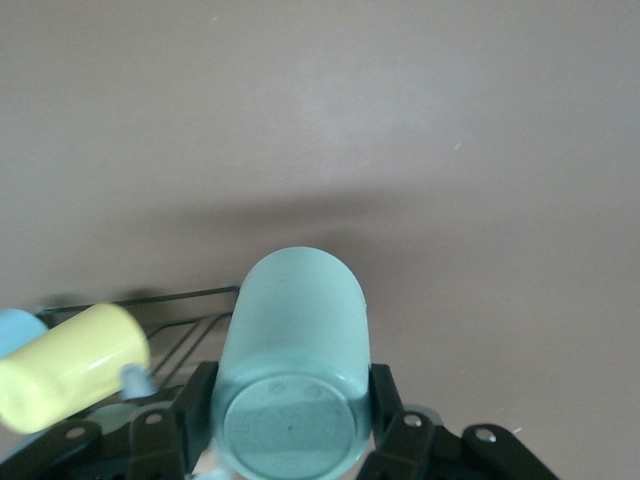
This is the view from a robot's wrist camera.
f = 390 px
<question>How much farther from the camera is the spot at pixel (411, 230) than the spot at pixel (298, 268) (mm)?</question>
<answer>About 203 mm</answer>
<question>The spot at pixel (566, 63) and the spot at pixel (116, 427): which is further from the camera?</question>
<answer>The spot at pixel (566, 63)</answer>
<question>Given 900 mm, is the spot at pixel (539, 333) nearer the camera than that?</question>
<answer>Yes</answer>
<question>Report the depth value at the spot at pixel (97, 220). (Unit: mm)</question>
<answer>About 391 mm</answer>
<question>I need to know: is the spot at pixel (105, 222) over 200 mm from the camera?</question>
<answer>Yes</answer>
